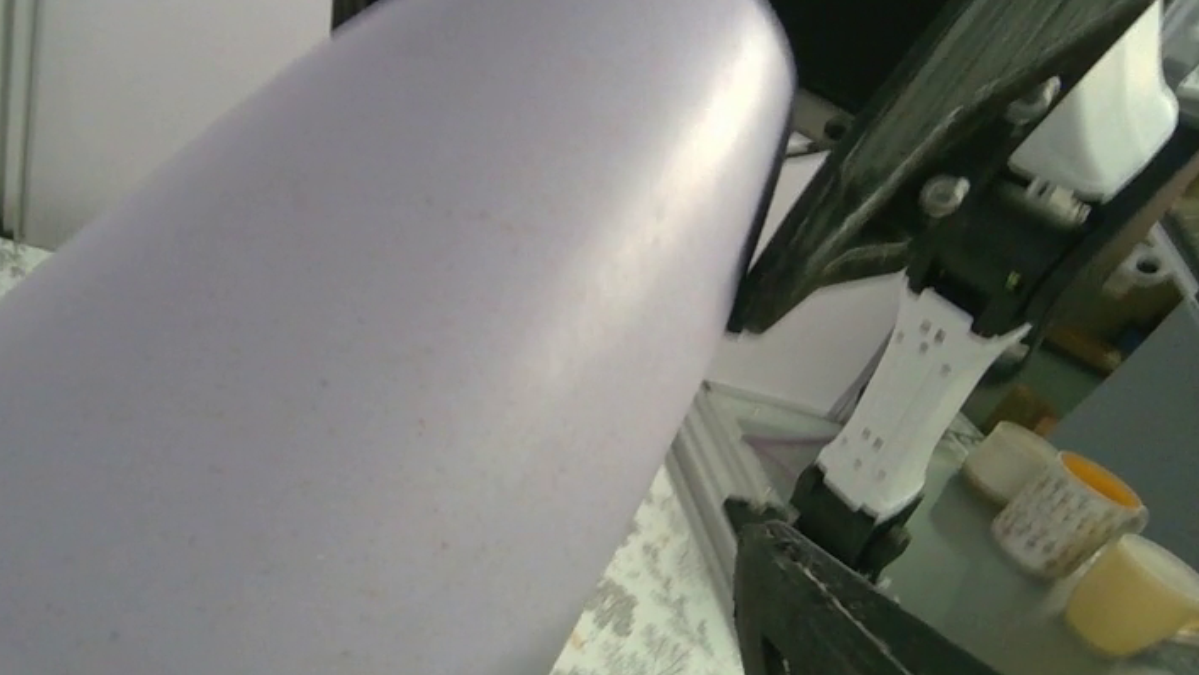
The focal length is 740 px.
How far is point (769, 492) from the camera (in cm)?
78.4
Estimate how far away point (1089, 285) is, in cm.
40.0
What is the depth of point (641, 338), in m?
0.079
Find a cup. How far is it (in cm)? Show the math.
Location: (1077, 506)
Opposite edges: (1022, 567), (1115, 475)
Size in the image = sqrt((1115 - 1022)**2 + (567 - 475)**2) = 131 px
Physical size ~ 14.3 cm
Distance = focal length * physical size / size in the image = 740 * 14.3 / 131 = 80.8 cm
